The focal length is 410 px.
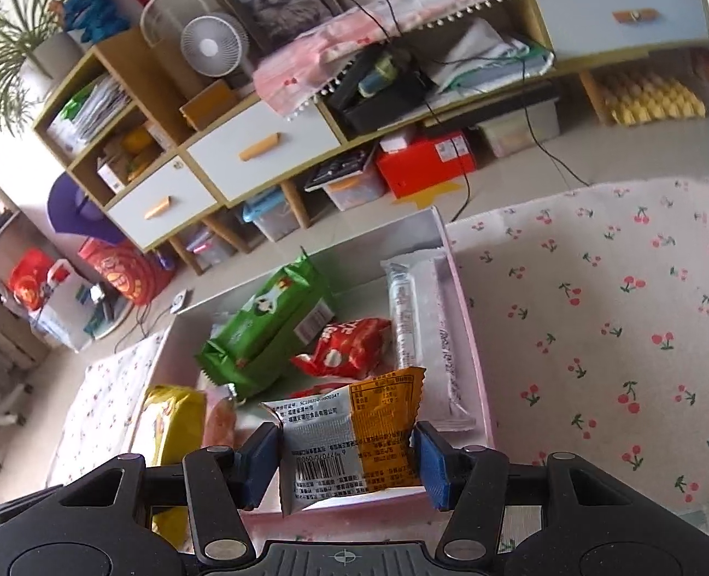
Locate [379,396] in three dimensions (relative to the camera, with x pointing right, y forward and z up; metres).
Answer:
(0.008, 0.129, -0.035)

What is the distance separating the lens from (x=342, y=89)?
0.830 metres

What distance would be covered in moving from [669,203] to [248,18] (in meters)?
1.102

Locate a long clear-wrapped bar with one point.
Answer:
[405, 316]

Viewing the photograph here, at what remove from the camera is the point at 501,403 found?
0.203m

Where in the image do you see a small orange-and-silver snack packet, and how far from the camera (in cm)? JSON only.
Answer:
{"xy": [351, 442], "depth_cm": 12.4}

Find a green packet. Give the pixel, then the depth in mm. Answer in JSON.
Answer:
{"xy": [268, 327], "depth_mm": 267}

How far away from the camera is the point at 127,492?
64 mm

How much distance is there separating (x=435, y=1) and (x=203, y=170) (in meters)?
0.715

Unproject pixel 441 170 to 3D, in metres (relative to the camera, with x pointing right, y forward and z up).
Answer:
(0.211, 0.957, 0.289)

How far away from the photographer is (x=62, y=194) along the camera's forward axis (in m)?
1.114

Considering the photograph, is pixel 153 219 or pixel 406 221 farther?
pixel 153 219

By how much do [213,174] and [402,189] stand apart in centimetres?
49.7

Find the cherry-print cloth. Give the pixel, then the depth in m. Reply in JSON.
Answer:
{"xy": [619, 338], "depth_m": 0.192}

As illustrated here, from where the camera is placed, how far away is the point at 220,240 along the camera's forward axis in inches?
49.01

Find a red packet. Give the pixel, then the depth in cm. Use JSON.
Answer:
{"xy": [351, 346], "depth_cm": 23.3}

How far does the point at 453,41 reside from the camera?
80.9cm

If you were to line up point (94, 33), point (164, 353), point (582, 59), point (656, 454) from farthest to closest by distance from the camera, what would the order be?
1. point (94, 33)
2. point (582, 59)
3. point (164, 353)
4. point (656, 454)

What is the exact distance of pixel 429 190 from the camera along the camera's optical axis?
3.217ft

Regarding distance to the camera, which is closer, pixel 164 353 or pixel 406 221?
pixel 406 221

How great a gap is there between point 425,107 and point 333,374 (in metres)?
0.793

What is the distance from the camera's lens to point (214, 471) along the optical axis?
7.7 centimetres
